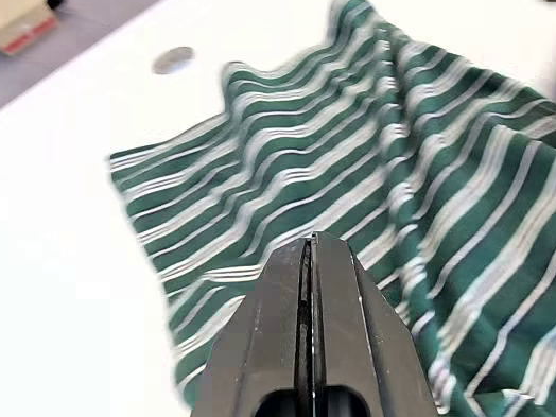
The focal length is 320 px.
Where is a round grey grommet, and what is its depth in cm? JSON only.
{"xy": [172, 61], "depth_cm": 40.7}
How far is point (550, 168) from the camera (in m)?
0.195
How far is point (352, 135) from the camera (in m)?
0.265
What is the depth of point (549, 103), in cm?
22.9
